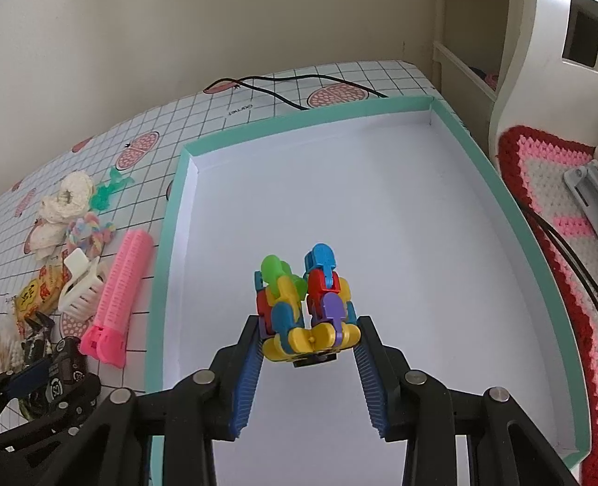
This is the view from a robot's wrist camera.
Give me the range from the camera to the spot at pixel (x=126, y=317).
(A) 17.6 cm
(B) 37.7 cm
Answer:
(A) 17.6 cm
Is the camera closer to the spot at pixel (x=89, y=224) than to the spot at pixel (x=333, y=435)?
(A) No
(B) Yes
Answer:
(A) No
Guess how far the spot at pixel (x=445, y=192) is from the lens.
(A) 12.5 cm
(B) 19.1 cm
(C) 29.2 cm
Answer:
(B) 19.1 cm
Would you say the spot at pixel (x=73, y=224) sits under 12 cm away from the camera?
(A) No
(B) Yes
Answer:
(A) No
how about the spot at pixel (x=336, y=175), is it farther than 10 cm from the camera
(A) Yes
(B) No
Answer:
(A) Yes
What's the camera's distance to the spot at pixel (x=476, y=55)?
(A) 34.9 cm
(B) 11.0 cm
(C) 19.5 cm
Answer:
(A) 34.9 cm
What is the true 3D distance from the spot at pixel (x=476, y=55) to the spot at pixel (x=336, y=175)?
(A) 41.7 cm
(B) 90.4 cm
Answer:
(A) 41.7 cm
